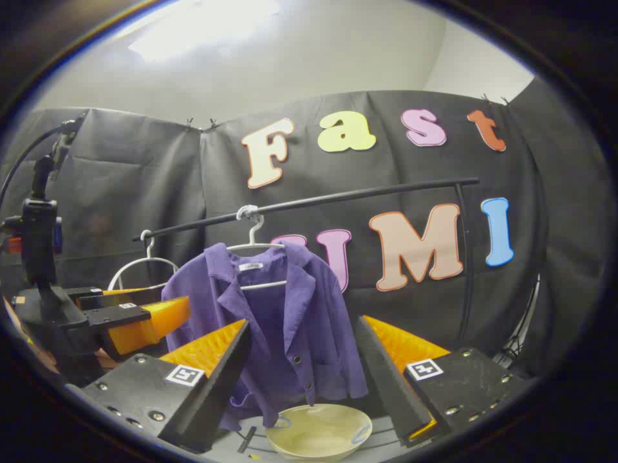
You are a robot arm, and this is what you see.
point (300, 273)-point (308, 220) closer to camera - point (300, 273)
point (292, 337) range from camera - 38 cm
Distance (point (308, 220), point (221, 121)) - 93 cm
distance from camera to point (282, 372) - 39 cm
camera distance point (221, 121) minus point (213, 188) - 15 cm
point (334, 206) depth - 73 cm
